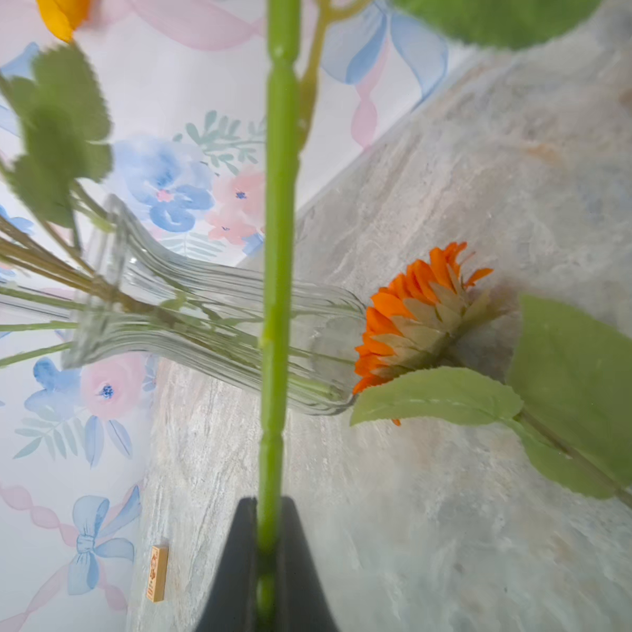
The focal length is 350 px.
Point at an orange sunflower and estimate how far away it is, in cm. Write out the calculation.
Pixel: (416, 323)
Opposite edges: (388, 285), (441, 355)
Apparent span = sqrt((441 - 388)**2 + (355 - 285)**2) = 88 px
True span ~ 4.8 cm
Distance = focal length * true span / apparent span = 350 * 4.8 / 88 = 19.1 cm
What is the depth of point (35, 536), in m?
0.598
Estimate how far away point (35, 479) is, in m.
0.623
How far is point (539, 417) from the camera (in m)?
0.182
